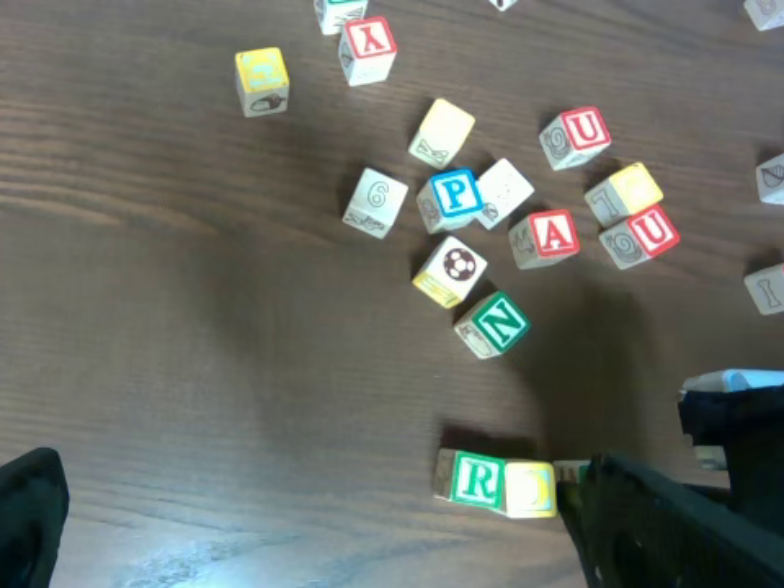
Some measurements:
| the white cube at x=378, y=196 sideways distance from gripper | Right by 3.7 cm. |
| planar TCP move to the yellow-faced cube at x=262, y=80 | Left by 3.6 cm; up by 4.6 cm. |
| the yellow-faced cube at x=262, y=80 distance to camera | 34.0 cm. |
| forward gap from the jaw tips along the gripper's pointing direction to the white cube at x=378, y=196 | 25.3 cm. |
